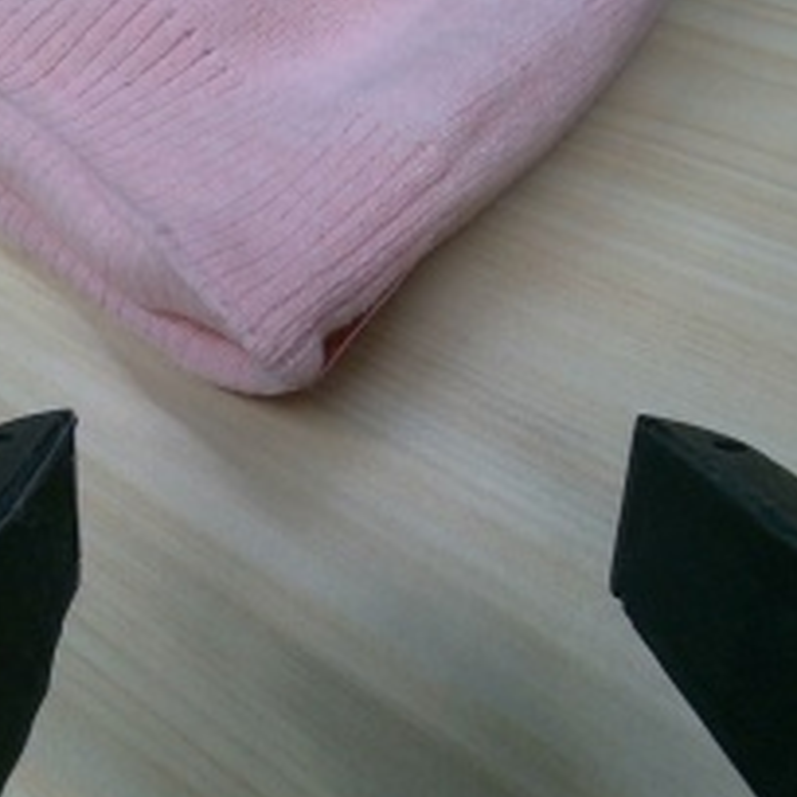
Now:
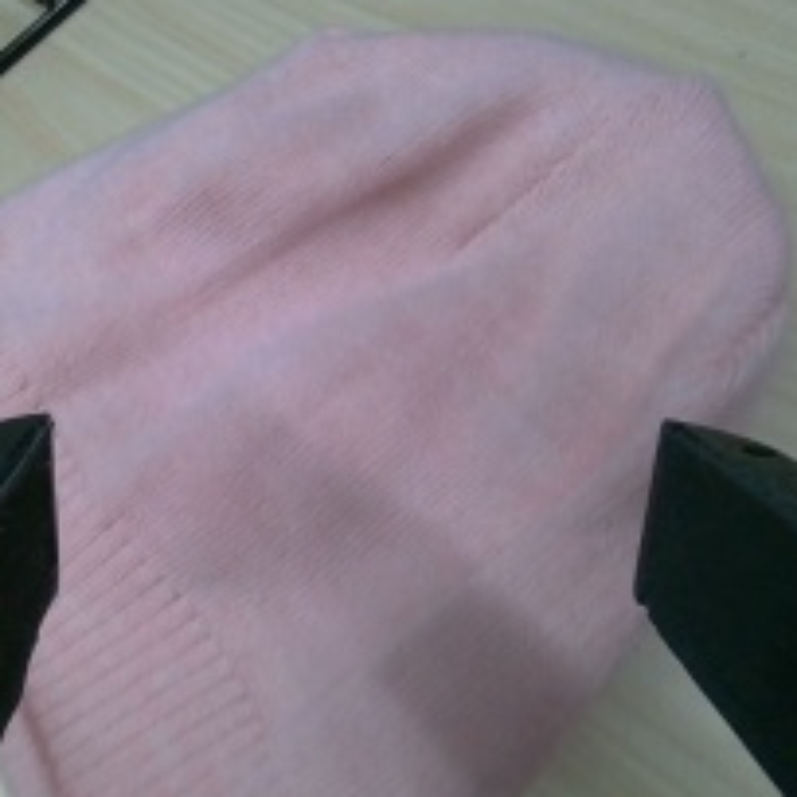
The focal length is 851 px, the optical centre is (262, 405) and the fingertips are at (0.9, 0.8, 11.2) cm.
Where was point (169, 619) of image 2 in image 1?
[201, 72]
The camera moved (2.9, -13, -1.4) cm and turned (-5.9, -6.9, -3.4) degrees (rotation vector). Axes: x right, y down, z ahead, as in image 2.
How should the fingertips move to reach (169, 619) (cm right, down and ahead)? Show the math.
In image 1: (201, 72)
Lens distortion: small
Corrected for the turn = (201, 72) rotated by (5.9, 6.9, 3.4) degrees = (327, -34)
Disparity in y = -34 - 619 = -653 px
Pixels from centre = -34 - 405 = -439 px
Depth = (focal length * move down - pixels from centre * move ahead) / disparity = (851 * (-13) - (-439) * (-1.4)) / (-653) = (-11063 - 614.6) / (-653) = -11677.6 / (-653) = 17.9 cm
Right of the camera = (x - centre x) * depth / focal length = (169 - 262) * 17.9 / 851 = -2.0 cm
Down from the camera = (y - centre y) * depth / focal length = (619 - 405) * 17.9 / 851 = 4.5 cm
From the fingertips = (right, down, depth) - fingertips = (-2.0, 4.5, 17.9) - (0.9, 0.8, 11.2) = (-2.9, 3.7, 6.7) cm
Between the fingers? no
